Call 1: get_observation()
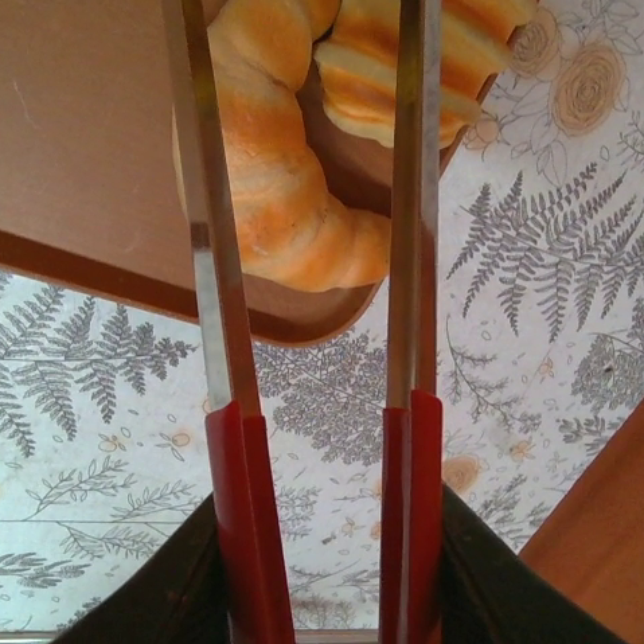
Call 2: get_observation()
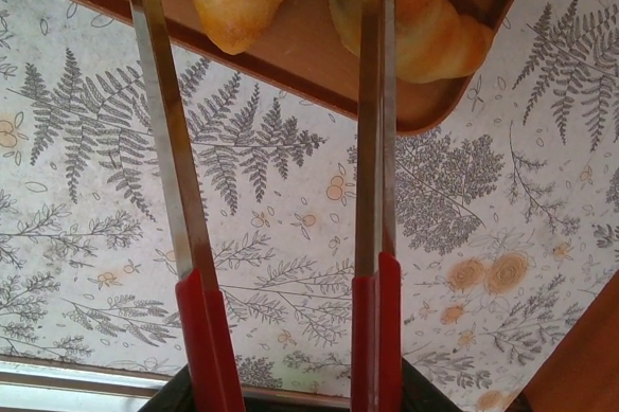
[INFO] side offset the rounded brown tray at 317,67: Right 1.4 cm.
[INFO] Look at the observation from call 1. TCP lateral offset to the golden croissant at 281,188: Left 1.4 cm.
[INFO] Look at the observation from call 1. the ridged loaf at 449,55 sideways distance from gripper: Right 4.0 cm.
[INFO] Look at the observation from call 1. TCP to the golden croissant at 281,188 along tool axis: 10.1 cm.
